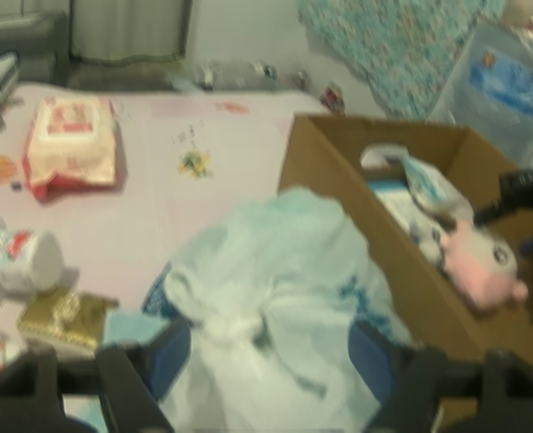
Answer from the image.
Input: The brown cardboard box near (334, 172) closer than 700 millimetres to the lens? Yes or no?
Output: yes
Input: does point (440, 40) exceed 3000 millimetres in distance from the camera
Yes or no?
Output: no
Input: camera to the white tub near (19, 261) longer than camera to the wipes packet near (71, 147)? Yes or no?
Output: no
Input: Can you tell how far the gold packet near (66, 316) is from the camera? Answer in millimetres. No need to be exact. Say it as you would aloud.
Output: two hundred fifty-eight millimetres
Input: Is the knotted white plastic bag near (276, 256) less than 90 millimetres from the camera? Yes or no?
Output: no
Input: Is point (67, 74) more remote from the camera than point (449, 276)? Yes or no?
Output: yes
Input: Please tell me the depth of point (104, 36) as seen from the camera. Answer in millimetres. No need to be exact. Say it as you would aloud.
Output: two thousand thirty-nine millimetres
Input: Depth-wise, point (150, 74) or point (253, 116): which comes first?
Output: point (253, 116)
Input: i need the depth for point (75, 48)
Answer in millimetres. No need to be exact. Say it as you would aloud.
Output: two thousand forty-six millimetres
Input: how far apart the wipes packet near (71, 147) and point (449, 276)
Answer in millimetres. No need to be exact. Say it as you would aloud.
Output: four hundred twenty-seven millimetres
